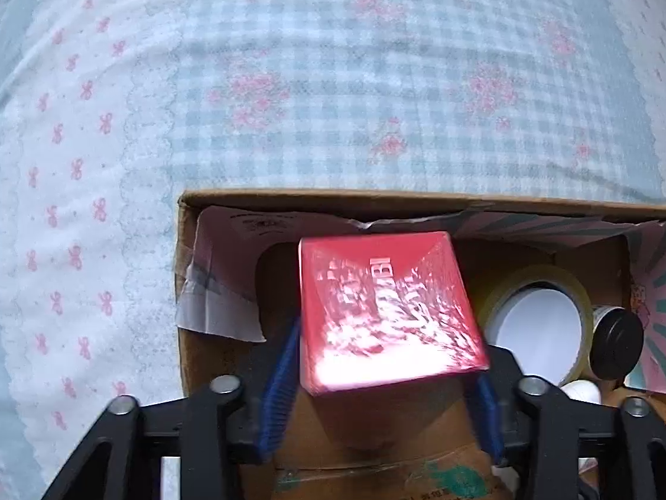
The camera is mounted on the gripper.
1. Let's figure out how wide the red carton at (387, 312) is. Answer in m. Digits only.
0.042
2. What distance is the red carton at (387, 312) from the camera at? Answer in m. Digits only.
0.086
